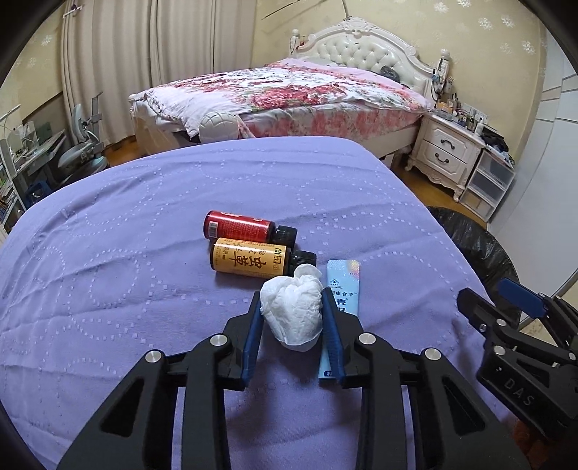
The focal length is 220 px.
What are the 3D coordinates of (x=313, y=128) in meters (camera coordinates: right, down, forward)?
(0.072, -0.379, 0.665)

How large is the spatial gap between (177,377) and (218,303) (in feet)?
0.252

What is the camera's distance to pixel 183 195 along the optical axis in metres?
0.213

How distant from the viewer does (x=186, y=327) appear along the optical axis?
0.123 meters

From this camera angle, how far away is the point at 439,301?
14.1 centimetres

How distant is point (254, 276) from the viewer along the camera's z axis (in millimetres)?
153

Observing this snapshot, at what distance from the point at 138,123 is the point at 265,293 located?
1.969 metres

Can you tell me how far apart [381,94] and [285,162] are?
1.103 metres

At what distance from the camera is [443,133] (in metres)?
1.212

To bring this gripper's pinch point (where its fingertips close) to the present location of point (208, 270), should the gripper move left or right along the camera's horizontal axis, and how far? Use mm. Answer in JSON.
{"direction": "left", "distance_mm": 60}

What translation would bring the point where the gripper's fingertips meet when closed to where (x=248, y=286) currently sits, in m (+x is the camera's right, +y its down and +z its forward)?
(-0.029, -0.005, 0.017)

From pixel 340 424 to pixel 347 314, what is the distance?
68mm

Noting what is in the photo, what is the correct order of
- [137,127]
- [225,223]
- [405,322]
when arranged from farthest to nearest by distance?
[137,127] → [225,223] → [405,322]

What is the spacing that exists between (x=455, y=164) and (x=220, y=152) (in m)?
1.723

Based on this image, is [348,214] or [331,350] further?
[348,214]

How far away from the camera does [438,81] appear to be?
1.195 metres

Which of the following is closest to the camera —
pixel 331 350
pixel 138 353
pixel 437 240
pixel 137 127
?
pixel 331 350

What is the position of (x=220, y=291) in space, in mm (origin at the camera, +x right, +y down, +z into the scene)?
(-49, 33, 143)

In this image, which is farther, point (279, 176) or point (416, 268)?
point (279, 176)

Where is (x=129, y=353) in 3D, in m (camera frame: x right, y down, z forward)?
(-0.107, 0.073, 0.103)

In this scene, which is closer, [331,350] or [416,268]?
[331,350]

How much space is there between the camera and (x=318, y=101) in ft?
2.081

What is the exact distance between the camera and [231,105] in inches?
18.62

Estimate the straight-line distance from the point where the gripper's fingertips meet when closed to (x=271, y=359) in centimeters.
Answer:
3.8

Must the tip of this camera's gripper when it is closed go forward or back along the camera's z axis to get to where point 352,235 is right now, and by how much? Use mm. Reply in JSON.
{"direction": "forward", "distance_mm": 54}

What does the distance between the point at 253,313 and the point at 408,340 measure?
10.3cm

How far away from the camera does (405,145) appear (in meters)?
1.401
